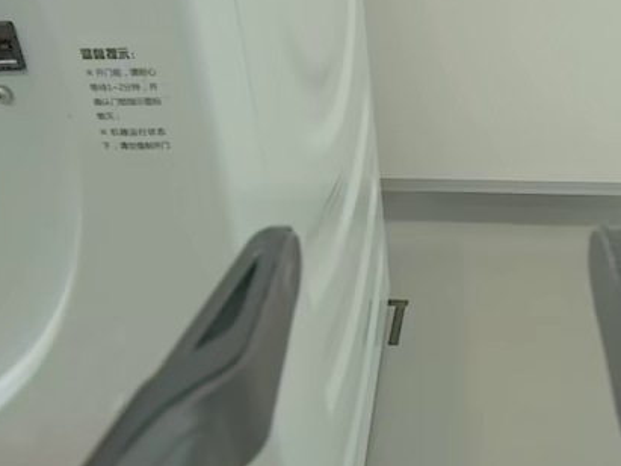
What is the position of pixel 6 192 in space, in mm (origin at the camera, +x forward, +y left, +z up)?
(377, 144, 19)

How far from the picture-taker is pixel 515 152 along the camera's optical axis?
96.1 centimetres

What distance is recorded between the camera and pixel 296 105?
1.457 feet

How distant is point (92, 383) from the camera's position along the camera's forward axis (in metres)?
0.412

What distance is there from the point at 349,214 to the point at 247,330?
539 mm

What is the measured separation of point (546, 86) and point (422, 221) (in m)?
0.286

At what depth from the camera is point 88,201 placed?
348 millimetres

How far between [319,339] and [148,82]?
0.240m

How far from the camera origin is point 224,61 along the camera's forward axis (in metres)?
0.323

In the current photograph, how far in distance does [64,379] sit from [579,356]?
0.585 meters

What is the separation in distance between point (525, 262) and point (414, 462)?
361 millimetres

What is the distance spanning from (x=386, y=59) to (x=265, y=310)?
34.43 inches

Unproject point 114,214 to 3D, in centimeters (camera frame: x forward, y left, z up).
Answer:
(35.0, 8.7, 0.8)

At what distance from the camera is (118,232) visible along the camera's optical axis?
1.163ft

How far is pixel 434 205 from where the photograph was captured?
1127 mm

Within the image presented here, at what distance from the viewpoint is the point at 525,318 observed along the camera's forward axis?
2.870ft

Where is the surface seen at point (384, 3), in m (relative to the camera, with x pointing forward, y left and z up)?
(0.890, -0.091, 0.279)

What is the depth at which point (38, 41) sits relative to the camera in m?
0.328
